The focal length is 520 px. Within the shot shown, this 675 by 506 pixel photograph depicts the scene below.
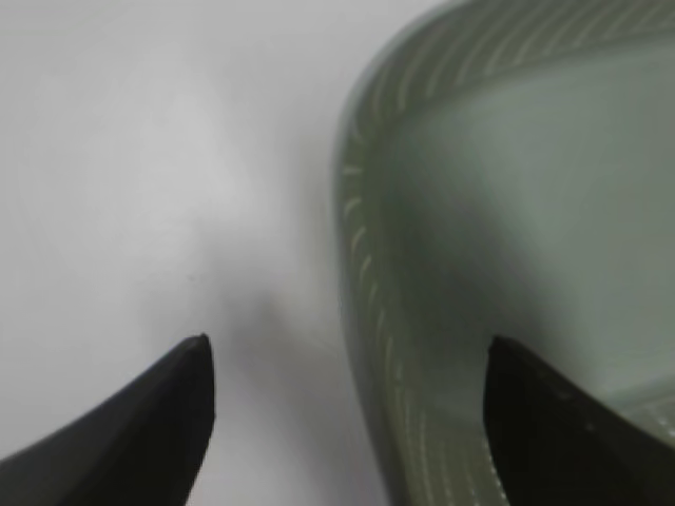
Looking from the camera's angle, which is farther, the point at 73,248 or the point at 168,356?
the point at 73,248

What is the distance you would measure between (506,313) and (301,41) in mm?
126

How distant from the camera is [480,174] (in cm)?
19.2

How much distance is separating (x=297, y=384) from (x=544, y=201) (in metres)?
0.115

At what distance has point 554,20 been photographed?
0.186m

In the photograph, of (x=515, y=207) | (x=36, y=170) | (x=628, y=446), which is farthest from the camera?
(x=515, y=207)

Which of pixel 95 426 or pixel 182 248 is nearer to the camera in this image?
pixel 95 426

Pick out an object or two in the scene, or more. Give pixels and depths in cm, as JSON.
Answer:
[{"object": "basket wall", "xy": [370, 316], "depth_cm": 19.3}]

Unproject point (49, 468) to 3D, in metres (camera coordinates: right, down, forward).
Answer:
(-0.038, 0.031, 0.069)

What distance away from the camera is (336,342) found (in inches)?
7.57

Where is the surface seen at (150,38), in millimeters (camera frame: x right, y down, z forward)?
(-62, -65, 172)

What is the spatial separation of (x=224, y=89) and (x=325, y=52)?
0.122 ft

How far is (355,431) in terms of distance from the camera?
19.7 centimetres

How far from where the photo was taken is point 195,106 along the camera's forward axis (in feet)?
0.578

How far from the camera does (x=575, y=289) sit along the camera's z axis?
20.3 cm

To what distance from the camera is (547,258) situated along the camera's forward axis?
200 mm

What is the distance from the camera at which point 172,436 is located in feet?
0.311

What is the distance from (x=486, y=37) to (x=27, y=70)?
0.504 ft
